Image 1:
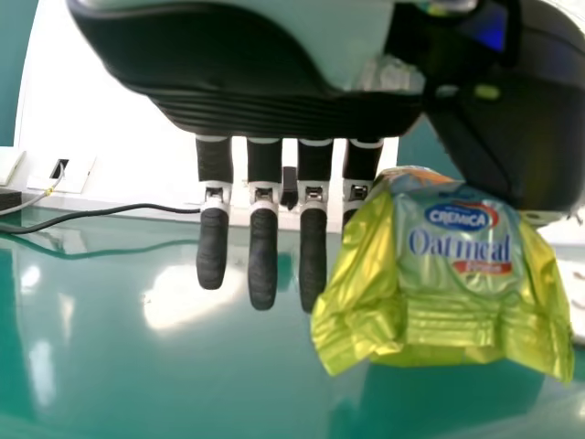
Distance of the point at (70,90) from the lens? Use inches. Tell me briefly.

Maybe 22.0 in.

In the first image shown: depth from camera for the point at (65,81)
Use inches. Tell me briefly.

21.9 in from the camera.

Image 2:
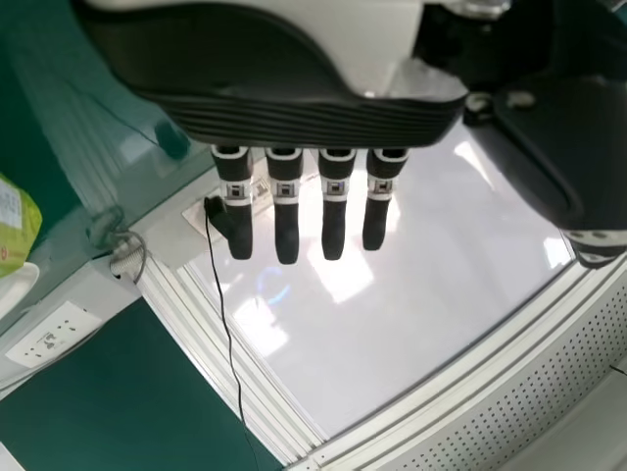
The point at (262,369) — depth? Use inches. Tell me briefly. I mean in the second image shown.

Roughly 25.2 in.

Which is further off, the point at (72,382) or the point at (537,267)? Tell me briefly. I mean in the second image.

My answer is the point at (537,267).

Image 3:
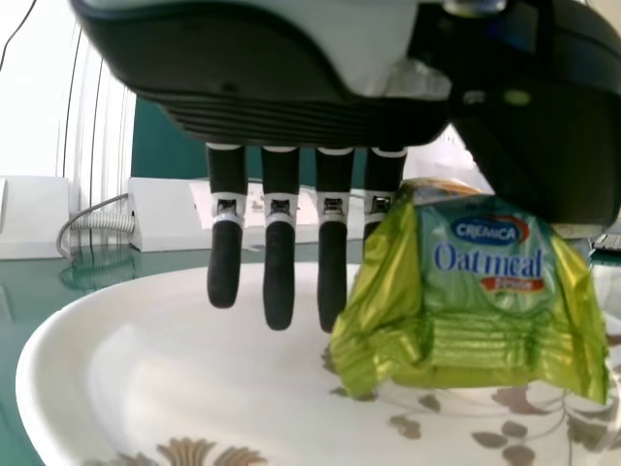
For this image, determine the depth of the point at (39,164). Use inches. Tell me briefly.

Somewhere near 15.6 in.

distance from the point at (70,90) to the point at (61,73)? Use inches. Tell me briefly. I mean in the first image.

Straight line: 1.7 in.

